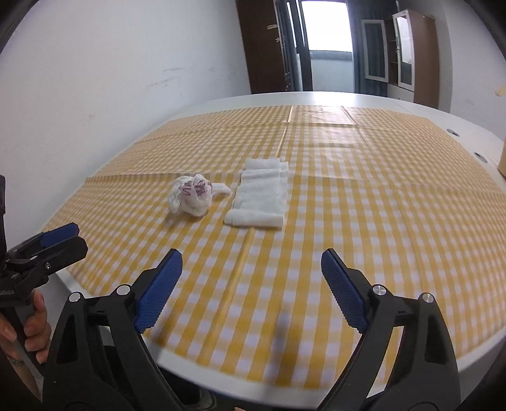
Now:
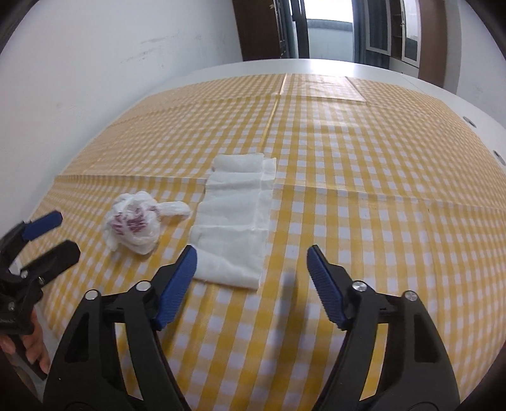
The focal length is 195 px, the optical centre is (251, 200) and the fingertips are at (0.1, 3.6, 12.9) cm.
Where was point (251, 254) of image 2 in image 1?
[277, 205]
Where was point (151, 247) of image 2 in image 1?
[204, 211]
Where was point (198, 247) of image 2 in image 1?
[240, 207]
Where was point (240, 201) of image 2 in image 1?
[266, 183]
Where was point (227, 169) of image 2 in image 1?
[255, 168]
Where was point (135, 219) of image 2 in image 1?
[200, 185]
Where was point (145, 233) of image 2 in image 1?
[204, 198]
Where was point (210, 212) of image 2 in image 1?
[246, 191]
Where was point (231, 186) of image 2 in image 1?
[259, 176]
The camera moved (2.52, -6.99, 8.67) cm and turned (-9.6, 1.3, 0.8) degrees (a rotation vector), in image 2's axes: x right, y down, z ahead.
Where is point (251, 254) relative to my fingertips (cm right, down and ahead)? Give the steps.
Match in image 1: (277, 205)
Lens distortion: small
With the camera's turn undone = (277, 205) rotated by (9.6, -1.3, -0.8) degrees = (273, 172)
Disparity in y = 172 − 254 = -82 px
Pixels from centre = 172 − 200 = -28 px
Depth = (focal length × move down − pixels from centre × move ahead) ÷ disparity = (195 × (-6.99) − (-28) × 8.67) ÷ (-82) = (-1363.05 − (-242.76)) ÷ (-82) = -1120.29 ÷ (-82) = 13.7 cm
Right of the camera = (x − centre x) × depth ÷ focal length = (251 − 251) × 13.7 ÷ 195 = 0.0 cm
Down from the camera = (y − centre y) × depth ÷ focal length = (254 − 200) × 13.7 ÷ 195 = 3.8 cm
Offset = (right, down, depth) − fingertips = (0.0, 3.8, 13.7) − (0.1, 3.6, 12.9) = (-0.1, 0.2, 0.8) cm
Between the fingers? maybe
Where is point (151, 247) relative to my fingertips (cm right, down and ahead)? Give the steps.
Match in image 1: (204, 211)
Lens distortion: too large to triangulate
Depth by eye ≈ 15.7 cm
Right of the camera ≈ -9.0 cm
Down from the camera ≈ 4.2 cm
Offset = (right, down, depth) − fingertips = (-9.0, 4.2, 15.7) − (0.1, 3.6, 12.9) = (-9.1, 0.6, 2.8) cm
Between the fingers? no
